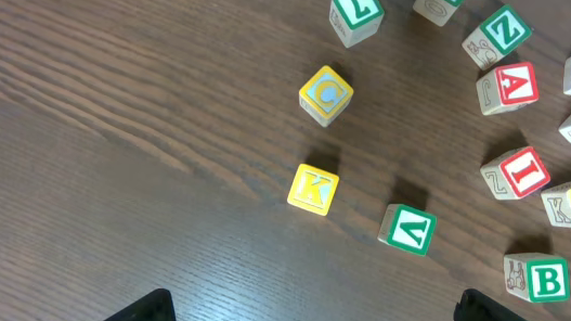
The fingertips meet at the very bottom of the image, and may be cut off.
The approach-axis offset between the TCP and the yellow-faced cube seen at x=313, y=189 is 15.3 centimeters.
The side-to-side move that centers the gripper on the yellow-faced cube seen at x=313, y=189 is 0.1 centimeters right.
